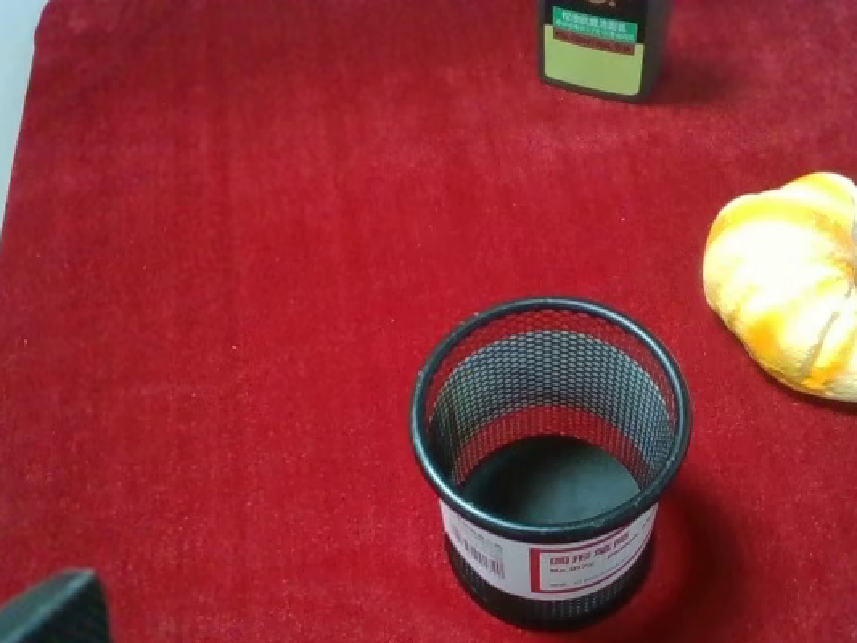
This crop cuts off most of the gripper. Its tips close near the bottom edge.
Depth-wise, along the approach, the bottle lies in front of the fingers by 17 in.
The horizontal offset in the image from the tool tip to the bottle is 2 in right.
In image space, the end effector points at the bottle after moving up.
